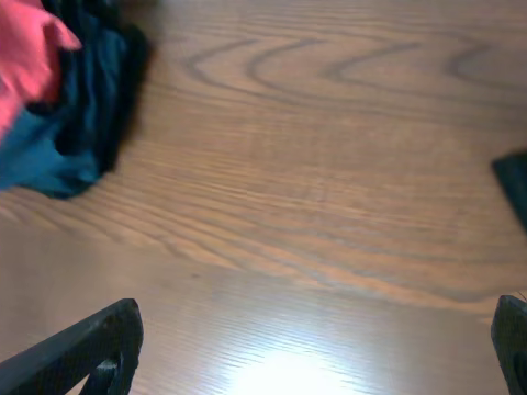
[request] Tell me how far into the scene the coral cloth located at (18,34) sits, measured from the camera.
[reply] It's roughly 35.9 cm from the lens.
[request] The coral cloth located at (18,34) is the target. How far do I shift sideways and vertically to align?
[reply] Correction is 30.4 cm left and 7.2 cm up.
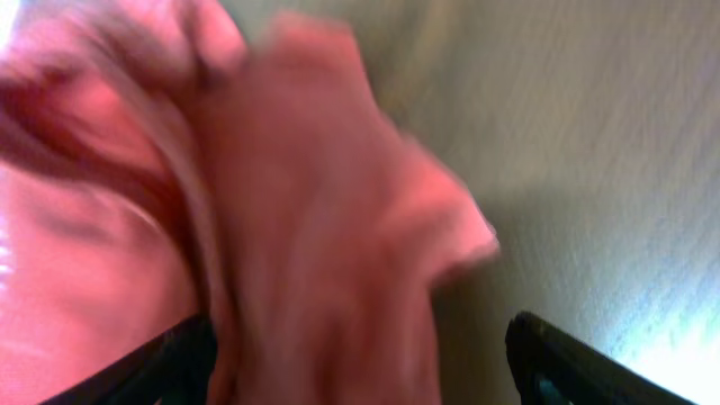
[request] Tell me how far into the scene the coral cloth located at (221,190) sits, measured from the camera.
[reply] It's roughly 15.5 cm from the lens.
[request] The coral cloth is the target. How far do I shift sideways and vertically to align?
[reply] Correction is 5.9 cm left and 0.9 cm up.
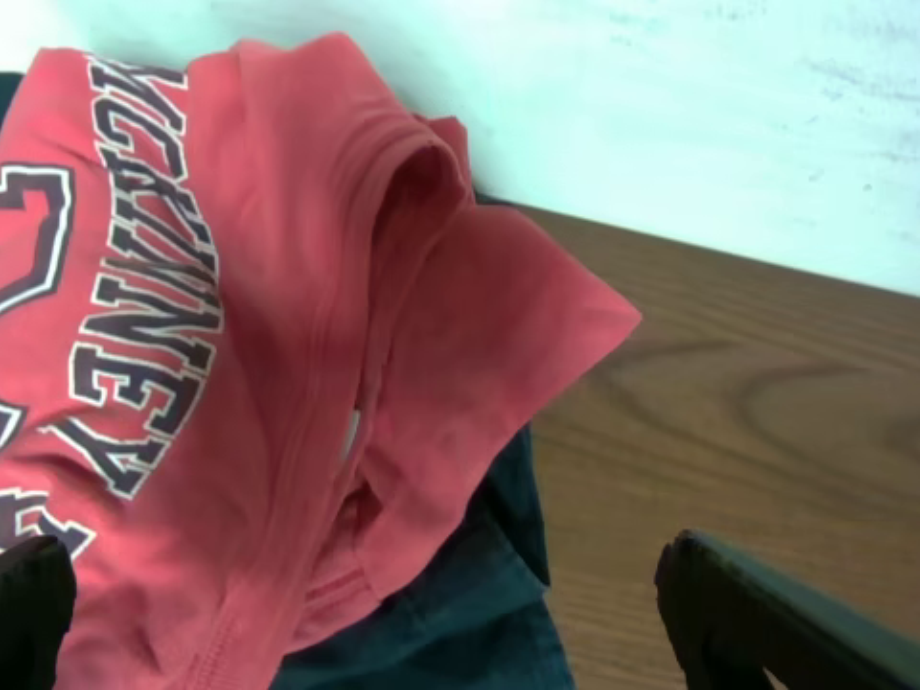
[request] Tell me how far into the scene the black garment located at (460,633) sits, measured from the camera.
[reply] It's roughly 21.1 cm from the lens.
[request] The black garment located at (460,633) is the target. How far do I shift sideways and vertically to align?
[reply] Correction is 3.2 cm right and 10.9 cm down.
